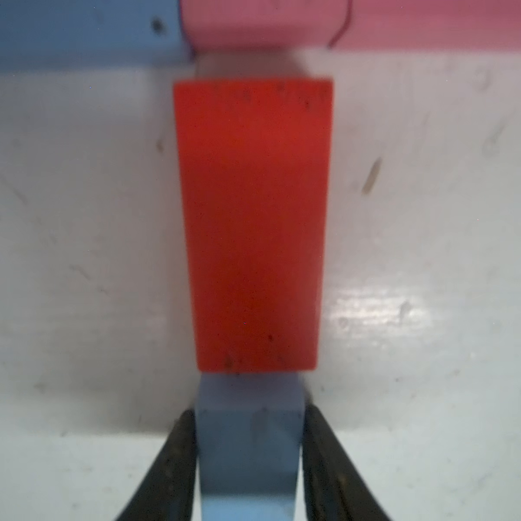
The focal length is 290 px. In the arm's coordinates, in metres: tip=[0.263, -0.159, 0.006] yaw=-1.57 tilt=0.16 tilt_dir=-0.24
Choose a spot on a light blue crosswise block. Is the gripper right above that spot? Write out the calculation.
Light blue crosswise block: pixel (256, 463)
Where the gripper would land: (247, 420)
Error right in the image ≈ 0.001 m
Error up in the image ≈ 0.004 m
Image right, in the arm's axes = (cos(yaw), sin(yaw)) = (cos(-1.57), sin(-1.57)) = (0.001, -1.000)
Image up, in the arm's axes = (-sin(yaw), cos(yaw)) = (1.000, 0.001)
Move = error right × image right + error up × image up = 0.001 × (0.001, -1.000) + 0.004 × (1.000, 0.001) = (0.004, -0.001) m
New position = tip + move = (0.263, -0.159) + (0.004, -0.001) = (0.267, -0.160) m
Length of the move = √(0.004² + (-0.001)²) = 0.004 m
Lined up (within 0.02 m)? 0.004 < 0.02, so yes
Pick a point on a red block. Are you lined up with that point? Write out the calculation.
Red block: pixel (236, 235)
Where the gripper would land: (247, 420)
Error right in the image ≈ -0.004 m
Error up in the image ≈ 0.063 m
Image right, in the arm's axes = (cos(yaw), sin(yaw)) = (cos(-1.57), sin(-1.57)) = (0.001, -1.000)
Image up, in the arm's axes = (-sin(yaw), cos(yaw)) = (1.000, 0.001)
Move = error right × image right + error up × image up = -0.004 × (0.001, -1.000) + 0.063 × (1.000, 0.001) = (0.063, 0.004) m
New position = tip + move = (0.263, -0.159) + (0.063, 0.004) = (0.326, -0.155) m
Length of the move = √(0.063² + 0.004²) = 0.063 m
Lined up (within 0.02 m)? 0.063 ≥ 0.02, so no
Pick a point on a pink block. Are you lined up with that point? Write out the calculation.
Pink block: pixel (387, 24)
Where the gripper would land: (247, 420)
Error right in the image ≈ 0.023 m
Error up in the image ≈ 0.098 m
Image right, in the arm's axes = (cos(yaw), sin(yaw)) = (cos(-1.57), sin(-1.57)) = (0.001, -1.000)
Image up, in the arm's axes = (-sin(yaw), cos(yaw)) = (1.000, 0.001)
Move = error right × image right + error up × image up = 0.023 × (0.001, -1.000) + 0.098 × (1.000, 0.001) = (0.098, -0.023) m
New position = tip + move = (0.263, -0.159) + (0.098, -0.023) = (0.361, -0.182) m
Length of the move = √(0.098² + (-0.023)²) = 0.101 m
Lined up (within 0.02 m)? 0.101 ≥ 0.02, so no
